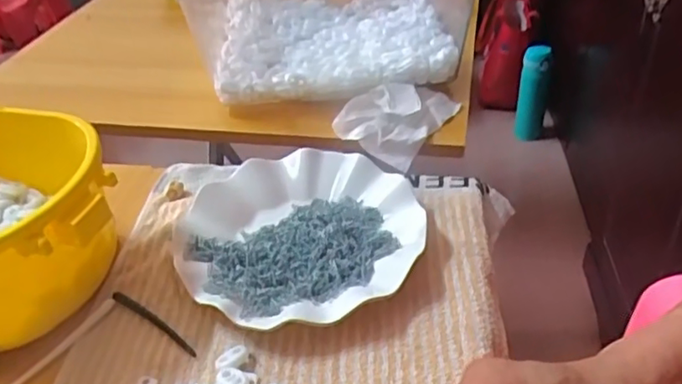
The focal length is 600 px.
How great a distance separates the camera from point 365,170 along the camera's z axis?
1.643 feet

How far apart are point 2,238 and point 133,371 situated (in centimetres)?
11.4

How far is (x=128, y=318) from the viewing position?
1.365 ft

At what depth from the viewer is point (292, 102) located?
0.63 m

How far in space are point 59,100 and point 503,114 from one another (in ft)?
3.92

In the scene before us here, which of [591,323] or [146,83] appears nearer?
[146,83]

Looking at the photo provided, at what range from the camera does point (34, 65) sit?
745 mm

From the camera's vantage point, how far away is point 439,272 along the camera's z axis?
0.44 meters

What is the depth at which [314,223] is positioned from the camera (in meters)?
0.46

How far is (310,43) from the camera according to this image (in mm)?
720

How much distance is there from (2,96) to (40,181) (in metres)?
0.28

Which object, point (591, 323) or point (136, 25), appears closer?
point (136, 25)

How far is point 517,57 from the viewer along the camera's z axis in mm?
1507

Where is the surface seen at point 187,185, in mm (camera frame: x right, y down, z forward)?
(-137, -6, 537)

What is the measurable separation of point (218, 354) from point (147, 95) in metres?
0.39

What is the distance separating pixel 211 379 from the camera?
0.38 m

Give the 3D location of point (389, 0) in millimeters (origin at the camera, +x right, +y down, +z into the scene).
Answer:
(65, -260, 816)

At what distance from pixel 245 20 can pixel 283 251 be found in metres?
0.42

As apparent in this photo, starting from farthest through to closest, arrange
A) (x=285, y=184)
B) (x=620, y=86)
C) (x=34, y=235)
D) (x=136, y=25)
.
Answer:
(x=620, y=86) > (x=136, y=25) > (x=285, y=184) > (x=34, y=235)

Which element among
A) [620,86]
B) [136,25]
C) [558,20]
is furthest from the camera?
[558,20]

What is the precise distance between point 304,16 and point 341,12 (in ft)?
0.16

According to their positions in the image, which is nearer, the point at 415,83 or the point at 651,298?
the point at 651,298

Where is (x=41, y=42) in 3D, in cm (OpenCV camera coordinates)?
(-39.8, -19.9, 79.8)
